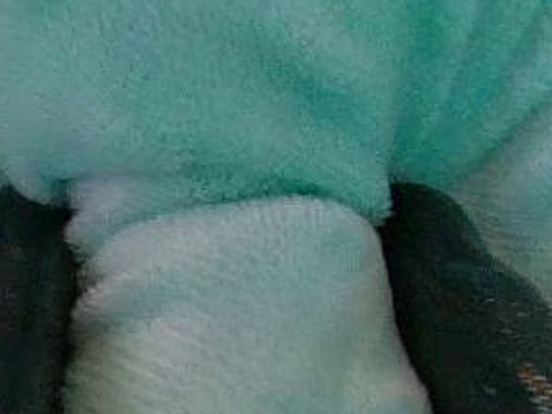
The spot at pixel (252, 100) from the spot at pixel (489, 259), distance? (Unit: millimeters) Tell me briefly. My estimate is 28 millimeters.
how far is the spot at pixel (273, 62) from the spot at pixel (232, 290) in real life
(Unit: millimeters) Tell me briefly. They're about 22 millimeters apart.
How far back from the lens is the spot at pixel (232, 290)? (Unit: millimeters) Tell me briefly. About 69 millimeters from the camera.
The spot at pixel (252, 100) — depth? (Unit: millimeters) Tell me briefly. Approximately 74 millimeters.
Guess how far the spot at pixel (54, 129) is from the lens. (Unit: millimeters) Tell me briefly. 75 millimeters.
How far away does the spot at pixel (273, 62) sit from the point where this was shot? (Unit: millimeters) Tell me briefly. About 73 millimeters from the camera.
